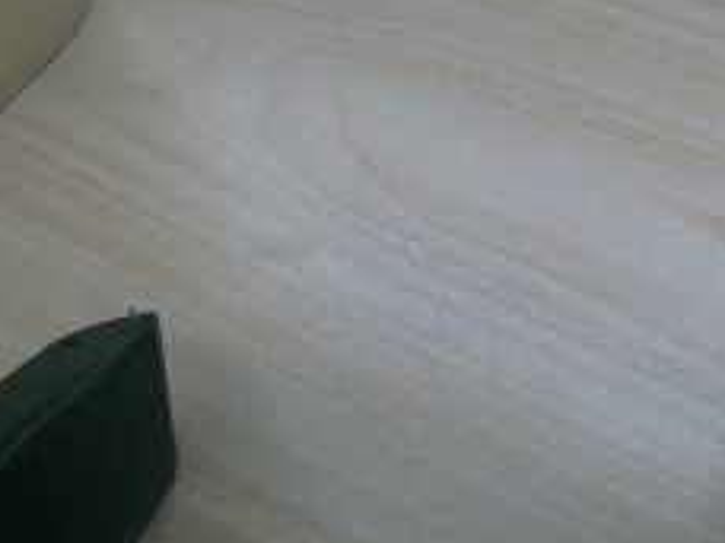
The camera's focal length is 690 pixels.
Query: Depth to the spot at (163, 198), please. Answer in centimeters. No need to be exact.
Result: 8 cm
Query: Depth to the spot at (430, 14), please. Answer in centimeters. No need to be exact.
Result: 9 cm
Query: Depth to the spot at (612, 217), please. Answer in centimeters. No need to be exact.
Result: 7 cm
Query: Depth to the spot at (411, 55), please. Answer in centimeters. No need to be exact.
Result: 8 cm
